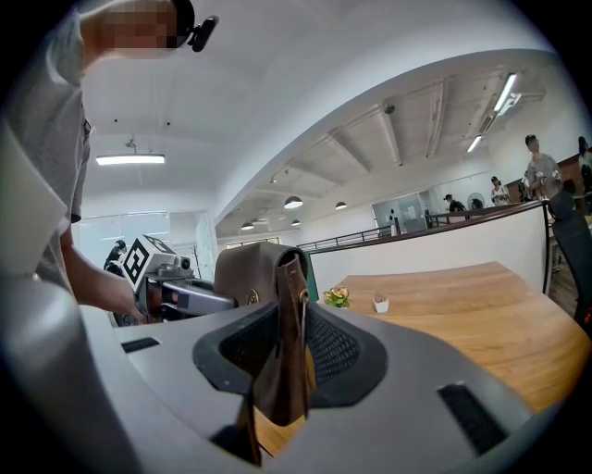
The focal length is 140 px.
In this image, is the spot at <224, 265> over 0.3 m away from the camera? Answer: no
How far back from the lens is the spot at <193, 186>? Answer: The distance between the lens and the spot at <193, 186> is 3.0 m.
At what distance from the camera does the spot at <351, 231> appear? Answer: The camera's distance to the spot at <351, 231> comes out to 6.3 m.
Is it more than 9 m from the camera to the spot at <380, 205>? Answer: no
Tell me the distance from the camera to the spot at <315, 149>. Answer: The spot at <315, 149> lies at roughly 3.8 m from the camera.
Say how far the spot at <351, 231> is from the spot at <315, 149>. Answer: Measured point to point, the spot at <351, 231> and the spot at <315, 149> are 4.0 m apart.
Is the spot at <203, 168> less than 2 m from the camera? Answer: no
